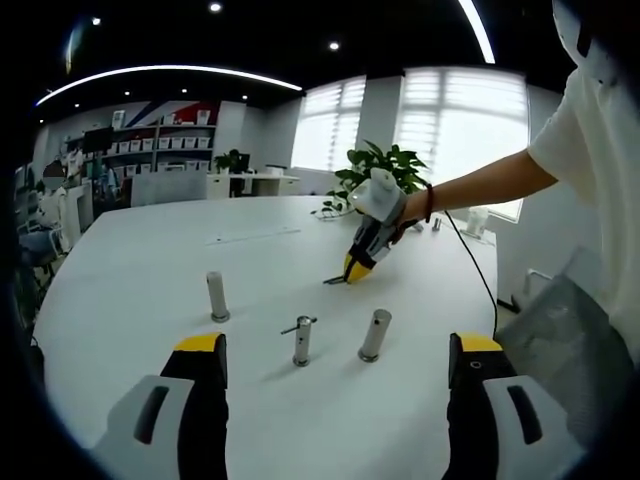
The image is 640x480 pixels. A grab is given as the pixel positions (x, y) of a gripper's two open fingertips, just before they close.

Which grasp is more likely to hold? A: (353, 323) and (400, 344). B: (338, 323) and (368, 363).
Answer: A

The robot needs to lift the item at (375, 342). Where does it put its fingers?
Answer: [[359, 335], [391, 333]]

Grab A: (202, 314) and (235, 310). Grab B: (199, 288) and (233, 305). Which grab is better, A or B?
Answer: B

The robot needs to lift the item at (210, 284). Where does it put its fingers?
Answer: [[201, 297], [232, 294]]

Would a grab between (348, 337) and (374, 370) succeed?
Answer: No

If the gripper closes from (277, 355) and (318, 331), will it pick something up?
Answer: Yes

